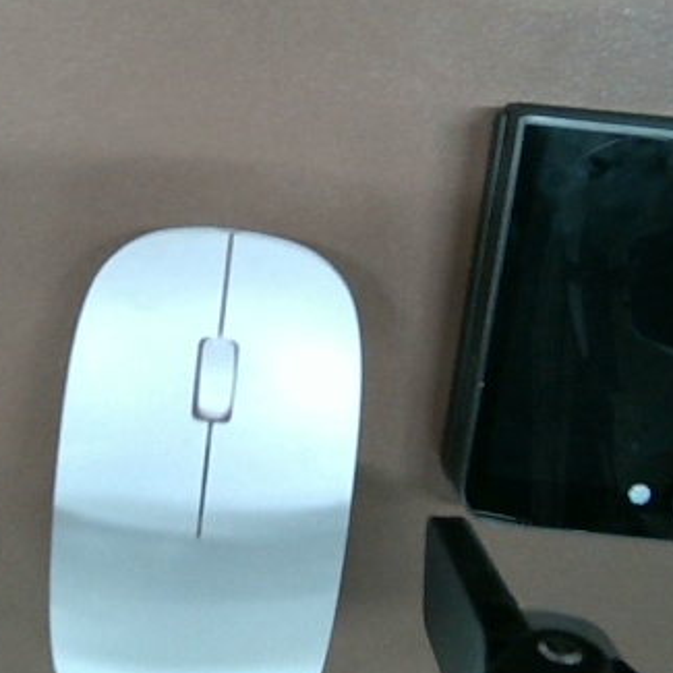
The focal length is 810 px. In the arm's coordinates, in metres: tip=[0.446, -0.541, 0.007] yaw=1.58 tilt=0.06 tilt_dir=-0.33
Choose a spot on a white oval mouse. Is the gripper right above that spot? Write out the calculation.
White oval mouse: pixel (206, 506)
Spot straight below the gripper: (190, 569)
Error right in the image ≈ 0.005 m
Error up in the image ≈ 0.020 m
Image right, in the arm's axes = (cos(yaw), sin(yaw)) = (cos(1.58), sin(1.58)) = (-0.009, 1.000)
Image up, in the arm's axes = (-sin(yaw), cos(yaw)) = (-1.000, -0.009)
Move = error right × image right + error up × image up = 0.005 × (-0.009, 1.000) + 0.020 × (-1.000, -0.009) = (-0.020, 0.005) m
Goal = tip + move = (0.446, -0.541) + (-0.020, 0.005) = (0.426, -0.536) m
Length of the move = √((-0.020)² + 0.005²) = 0.021 m
Lined up (within 0.02 m)? 0.021 ≥ 0.02, so no
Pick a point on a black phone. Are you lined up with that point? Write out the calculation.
Black phone: pixel (669, 328)
Spot straight below the gripper: (190, 569)
Error right in the image ≈ 0.091 m
Error up in the image ≈ 0.051 m
Image right, in the arm's axes = (cos(yaw), sin(yaw)) = (cos(1.58), sin(1.58)) = (-0.009, 1.000)
Image up, in the arm's axes = (-sin(yaw), cos(yaw)) = (-1.000, -0.009)
Move = error right × image right + error up × image up = 0.091 × (-0.009, 1.000) + 0.051 × (-1.000, -0.009) = (-0.052, 0.091) m
Goal = tip + move = (0.446, -0.541) + (-0.052, 0.091) = (0.394, -0.450) m
Length of the move = √((-0.052)² + 0.091²) = 0.105 m
Lined up (within 0.02 m)? 0.105 ≥ 0.02, so no
